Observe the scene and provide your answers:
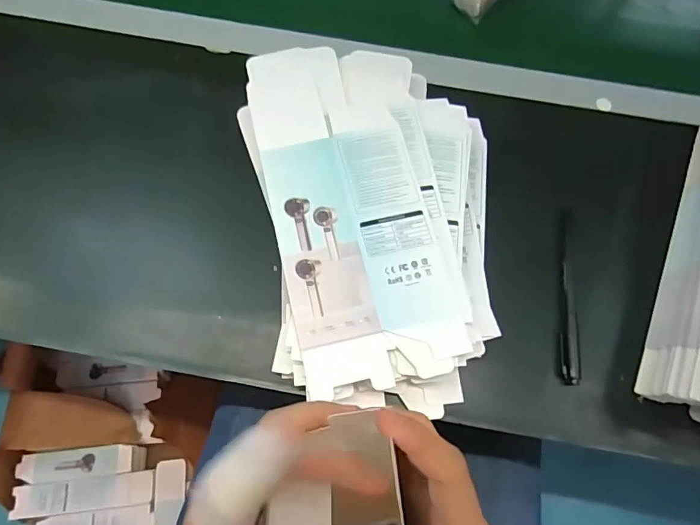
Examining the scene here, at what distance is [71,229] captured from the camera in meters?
0.607

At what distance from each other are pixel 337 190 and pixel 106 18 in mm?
464

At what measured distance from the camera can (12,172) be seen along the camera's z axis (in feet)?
1.739

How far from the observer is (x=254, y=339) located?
362mm

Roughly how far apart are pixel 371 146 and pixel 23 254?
18.57 inches

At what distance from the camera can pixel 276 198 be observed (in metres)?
0.346

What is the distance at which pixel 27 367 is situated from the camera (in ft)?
3.017

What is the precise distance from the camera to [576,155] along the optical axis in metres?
0.424

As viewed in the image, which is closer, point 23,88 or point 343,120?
point 343,120

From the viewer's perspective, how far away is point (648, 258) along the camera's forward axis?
1.297 feet

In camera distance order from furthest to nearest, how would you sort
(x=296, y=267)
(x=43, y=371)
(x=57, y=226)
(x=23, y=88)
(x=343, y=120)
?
(x=43, y=371)
(x=57, y=226)
(x=23, y=88)
(x=343, y=120)
(x=296, y=267)

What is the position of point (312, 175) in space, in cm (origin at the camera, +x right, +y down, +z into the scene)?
(-3.0, -6.8, 35.5)

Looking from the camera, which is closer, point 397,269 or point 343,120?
point 397,269

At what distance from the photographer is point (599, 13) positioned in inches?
38.82

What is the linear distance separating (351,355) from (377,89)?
0.226m

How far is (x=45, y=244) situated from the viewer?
0.578 m

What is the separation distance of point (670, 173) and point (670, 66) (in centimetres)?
63.6

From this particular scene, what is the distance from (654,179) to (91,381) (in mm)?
1067

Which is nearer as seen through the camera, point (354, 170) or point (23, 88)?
point (354, 170)

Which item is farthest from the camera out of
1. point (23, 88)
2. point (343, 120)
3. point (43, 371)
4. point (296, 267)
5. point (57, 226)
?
point (43, 371)

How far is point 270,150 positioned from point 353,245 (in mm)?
104

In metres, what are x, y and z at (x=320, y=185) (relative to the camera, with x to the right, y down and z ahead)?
(-0.023, -0.059, 0.352)

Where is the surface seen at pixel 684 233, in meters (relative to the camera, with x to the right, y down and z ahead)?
(0.280, -0.025, 0.384)
